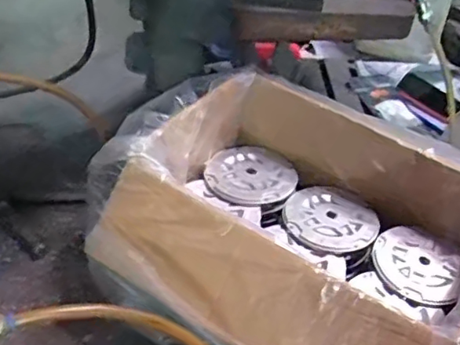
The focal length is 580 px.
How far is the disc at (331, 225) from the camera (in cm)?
84.1
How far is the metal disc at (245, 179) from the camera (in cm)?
87.2
